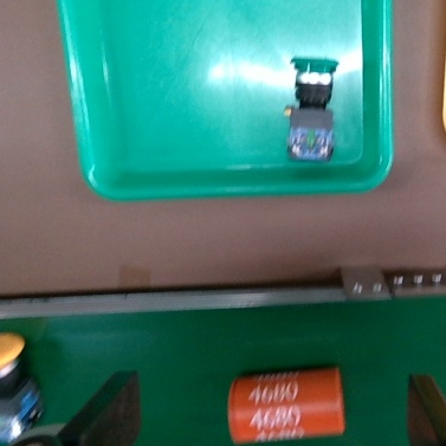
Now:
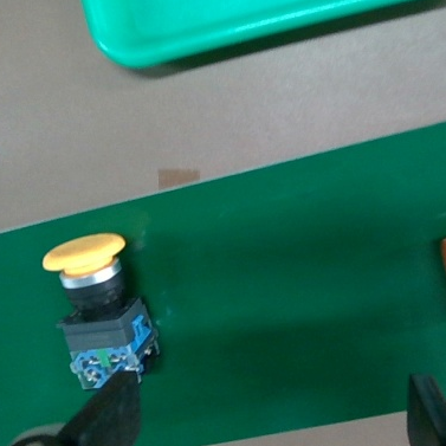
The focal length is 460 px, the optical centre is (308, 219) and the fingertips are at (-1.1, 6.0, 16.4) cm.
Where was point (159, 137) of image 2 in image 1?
[124, 243]
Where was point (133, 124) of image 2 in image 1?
[105, 230]
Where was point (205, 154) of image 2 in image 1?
[159, 260]
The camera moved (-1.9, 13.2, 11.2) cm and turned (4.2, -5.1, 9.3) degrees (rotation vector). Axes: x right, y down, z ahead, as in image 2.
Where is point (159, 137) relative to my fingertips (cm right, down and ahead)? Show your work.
Match in image 1: (124, 243)
Lens distortion: small
Corrected for the turn = (124, 243) rotated by (-4.2, 5.1, -9.3) degrees = (177, 301)
Parallax in y = 301 - 137 = 164 px
Pixels from centre = 301 - 219 = 82 px
Depth = (focal length · move down - pixels from centre · move ahead) / parallax = (460 · 13.2 - 82 · 11.2) / 164 = (6072 - 918.4) / 164 = 5153.6 / 164 = 31.4 cm
Right of the camera = (x - centre x) · depth / focal length = (159 - 308) · 31.4 / 460 = -10.2 cm
Down from the camera = (y - centre y) · depth / focal length = (137 - 219) · 31.4 / 460 = -5.6 cm
Offset = (right, down, depth) - fingertips = (-10.2, -5.6, 31.4) - (-1.1, 6.0, 16.4) = (-9.1, -11.6, 15.0) cm
Between the fingers? no
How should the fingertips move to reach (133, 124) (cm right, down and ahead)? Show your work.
Match in image 1: (105, 230)
Lens distortion: small
Corrected for the turn = (105, 230) rotated by (-4.2, 5.1, -9.3) degrees = (158, 291)
Parallax in y = 291 - 124 = 167 px
Pixels from centre = 291 - 219 = 72 px
Depth = (focal length · move down - pixels from centre · move ahead) / parallax = (460 · 13.2 - 72 · 11.2) / 167 = (6072 - 806.4) / 167 = 5265.6 / 167 = 31.5 cm
Right of the camera = (x - centre x) · depth / focal length = (133 - 308) · 31.5 / 460 = -12.0 cm
Down from the camera = (y - centre y) · depth / focal length = (124 - 219) · 31.5 / 460 = -6.5 cm
Offset = (right, down, depth) - fingertips = (-12.0, -6.5, 31.5) - (-1.1, 6.0, 16.4) = (-10.9, -12.5, 15.1) cm
Between the fingers? no
